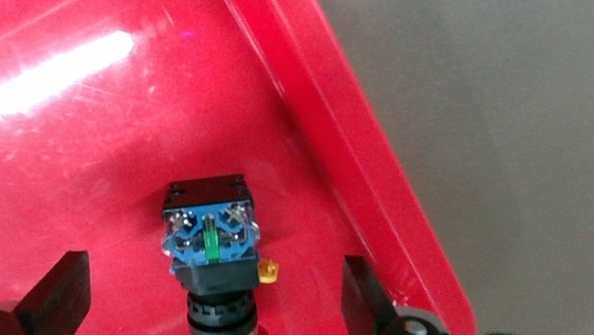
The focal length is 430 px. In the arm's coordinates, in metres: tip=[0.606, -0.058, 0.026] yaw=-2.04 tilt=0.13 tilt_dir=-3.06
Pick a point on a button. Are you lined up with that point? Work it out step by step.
Button: pixel (211, 260)
Spot straight below the gripper: (217, 280)
Gap right in the picture ≈ -0.001 m
Gap up in the picture ≈ 0.009 m
Picture right, in the arm's axes = (cos(yaw), sin(yaw)) = (cos(-2.04), sin(-2.04)) = (-0.452, -0.892)
Picture up, in the arm's axes = (-sin(yaw), cos(yaw)) = (0.892, -0.452)
Move = gap right * picture right + gap up * picture up = -0.001 * (-0.452, -0.892) + 0.009 * (0.892, -0.452) = (0.008, -0.003) m
Target = tip + move = (0.606, -0.058) + (0.008, -0.003) = (0.614, -0.061) m
Length of the move = sqrt(0.008^2 + (-0.003)^2) = 0.009 m
Lined up (within 0.02 m)? 0.009 < 0.02, so yes
